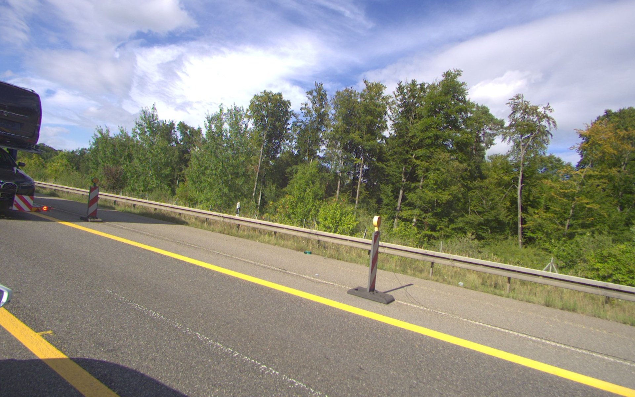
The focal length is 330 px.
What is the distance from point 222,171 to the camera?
28482 mm

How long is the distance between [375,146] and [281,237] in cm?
4624

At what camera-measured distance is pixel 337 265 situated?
9136 millimetres

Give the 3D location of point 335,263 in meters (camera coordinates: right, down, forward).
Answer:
(0.49, 1.57, 9.45)

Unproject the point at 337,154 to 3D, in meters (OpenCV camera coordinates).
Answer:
(3.68, -9.94, 64.28)

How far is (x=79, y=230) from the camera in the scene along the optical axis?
9313 mm

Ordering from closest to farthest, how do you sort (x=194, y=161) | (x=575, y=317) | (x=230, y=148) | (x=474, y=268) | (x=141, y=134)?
(x=575, y=317) → (x=474, y=268) → (x=230, y=148) → (x=194, y=161) → (x=141, y=134)

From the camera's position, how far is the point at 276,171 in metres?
79.2

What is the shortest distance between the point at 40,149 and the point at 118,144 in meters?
38.8

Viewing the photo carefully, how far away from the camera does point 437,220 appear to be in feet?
117

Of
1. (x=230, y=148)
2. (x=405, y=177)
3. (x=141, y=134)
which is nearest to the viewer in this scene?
(x=230, y=148)

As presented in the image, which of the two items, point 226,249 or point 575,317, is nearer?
point 575,317

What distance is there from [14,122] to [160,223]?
18.6 feet

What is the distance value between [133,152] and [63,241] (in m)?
33.7

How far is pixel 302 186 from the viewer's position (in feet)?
122

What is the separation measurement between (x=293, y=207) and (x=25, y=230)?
639 inches

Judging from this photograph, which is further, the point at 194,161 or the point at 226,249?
the point at 194,161

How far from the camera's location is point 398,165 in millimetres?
55803

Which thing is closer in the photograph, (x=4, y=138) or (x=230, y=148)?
(x=4, y=138)

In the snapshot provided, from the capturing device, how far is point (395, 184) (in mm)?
54946

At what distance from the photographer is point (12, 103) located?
937cm

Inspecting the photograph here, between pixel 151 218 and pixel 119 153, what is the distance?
115 feet

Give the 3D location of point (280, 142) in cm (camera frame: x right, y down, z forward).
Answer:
(-905, -1460, 7650)
